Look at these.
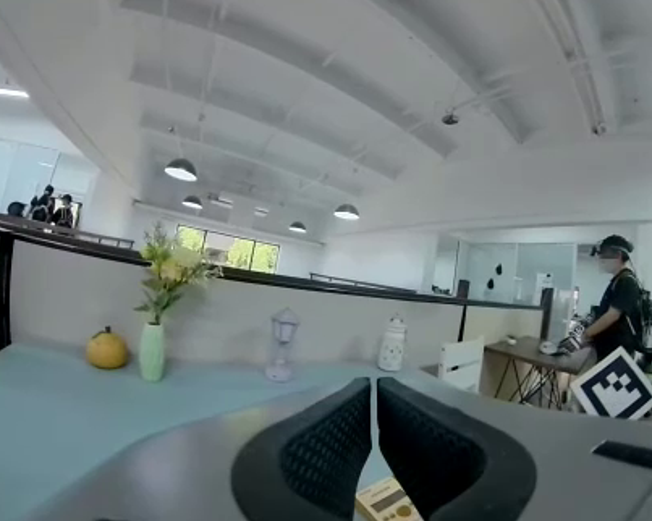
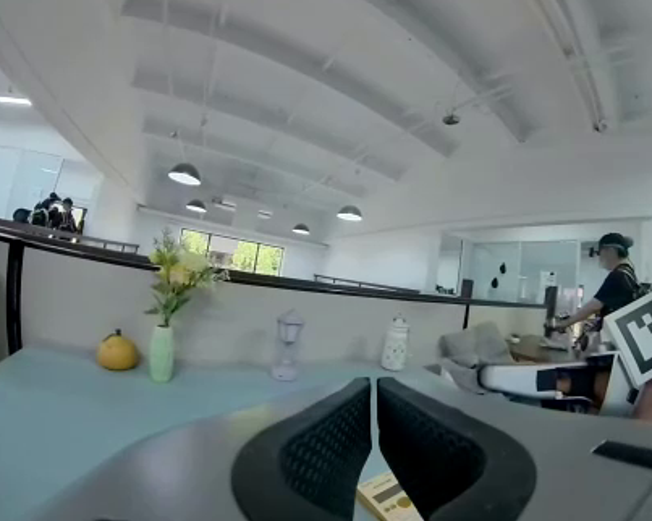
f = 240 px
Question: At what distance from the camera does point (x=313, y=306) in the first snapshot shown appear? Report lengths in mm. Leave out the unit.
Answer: 774

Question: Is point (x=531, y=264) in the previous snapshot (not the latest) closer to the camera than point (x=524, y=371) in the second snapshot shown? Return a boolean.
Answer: false

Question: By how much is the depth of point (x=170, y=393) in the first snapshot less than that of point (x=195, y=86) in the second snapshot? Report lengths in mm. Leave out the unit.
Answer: 2702

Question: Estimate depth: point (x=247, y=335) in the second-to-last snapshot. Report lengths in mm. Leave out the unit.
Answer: 681

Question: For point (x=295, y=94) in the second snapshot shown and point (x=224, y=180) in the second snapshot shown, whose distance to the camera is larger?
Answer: point (x=224, y=180) in the second snapshot shown

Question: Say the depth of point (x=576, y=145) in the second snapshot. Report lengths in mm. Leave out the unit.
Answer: 2059

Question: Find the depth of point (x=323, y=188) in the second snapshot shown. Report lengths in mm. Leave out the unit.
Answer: 5776

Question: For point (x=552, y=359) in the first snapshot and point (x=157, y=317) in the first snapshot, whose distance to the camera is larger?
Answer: point (x=552, y=359) in the first snapshot

